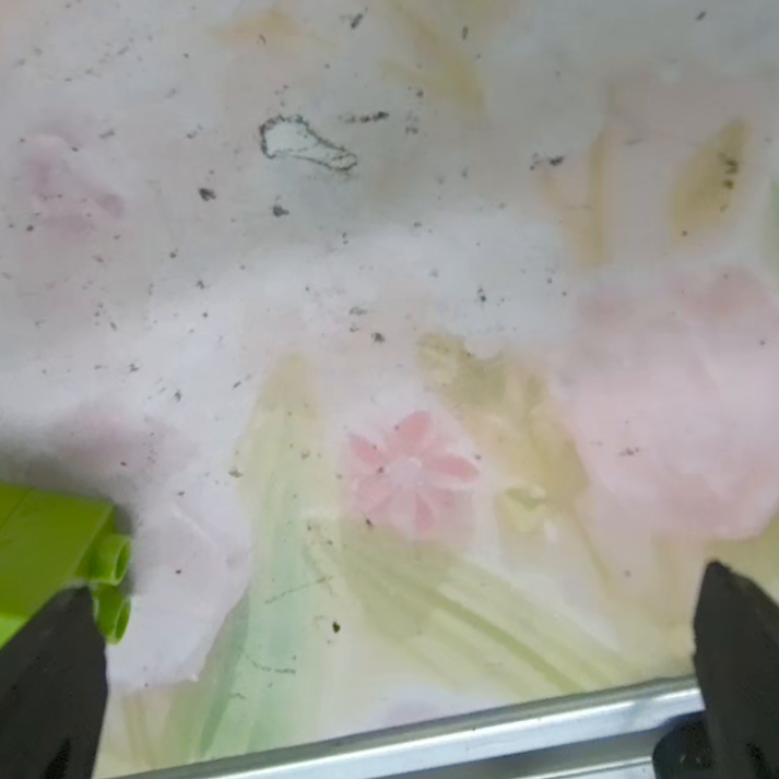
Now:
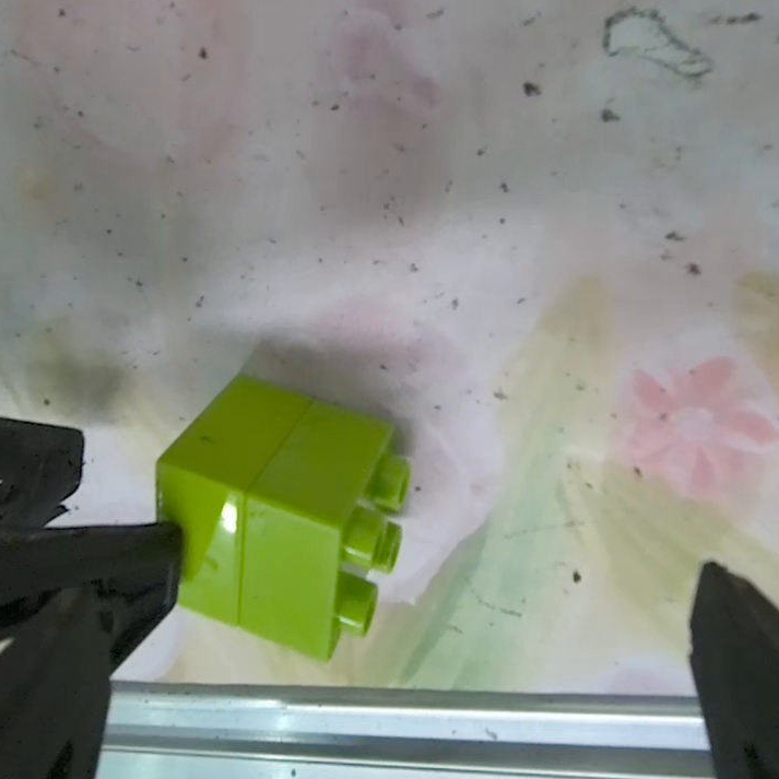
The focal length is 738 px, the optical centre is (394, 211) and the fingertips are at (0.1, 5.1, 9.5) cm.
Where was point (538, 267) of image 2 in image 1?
[245, 352]
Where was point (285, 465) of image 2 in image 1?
out of view
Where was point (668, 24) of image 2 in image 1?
[313, 127]
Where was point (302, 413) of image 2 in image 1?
[13, 509]
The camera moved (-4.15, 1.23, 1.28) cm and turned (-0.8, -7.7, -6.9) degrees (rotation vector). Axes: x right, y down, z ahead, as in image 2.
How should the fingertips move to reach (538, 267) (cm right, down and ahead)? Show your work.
In image 1: (245, 352)
Lens distortion: small
With the camera's turn undone = (245, 352) rotated by (0.8, 7.7, 6.9) degrees = (331, 326)
Disparity in x = 331 − 538 = -207 px
Pixels from centre = 331 − 394 = -63 px
Depth = (focal length × move right − pixels from centre × move ahead) / disparity = (738 × (-4.15) − (-63) × 1.28) / (-207) = (-3062.7 − (-80.64)) / (-207) = -2982.06 / (-207) = 14.4 cm
Right of the camera = (x − centre x) × depth / focal length = (538 − 394) × 14.4 / 738 = 2.8 cm
Down from the camera = (y − centre y) × depth / focal length = (267 − 211) × 14.4 / 738 = 1.1 cm
Offset = (right, down, depth) − fingertips = (2.8, 1.1, 14.4) − (0.1, 5.1, 9.5) = (2.7, -4.0, 4.9) cm
Is that point where the fingertips would close? no
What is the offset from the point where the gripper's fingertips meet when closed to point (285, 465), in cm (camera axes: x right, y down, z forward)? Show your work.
In image 1: out of view, so can't triangulate
Estimated depth ≈ 14.6 cm
Right of the camera ≈ -2.2 cm
Down from the camera ≈ 4.7 cm
Offset = (right, down, depth) − fingertips = (-2.2, 4.7, 14.6) − (0.1, 5.1, 9.5) = (-2.3, -0.4, 5.1) cm
Is that point where the fingertips would close? no
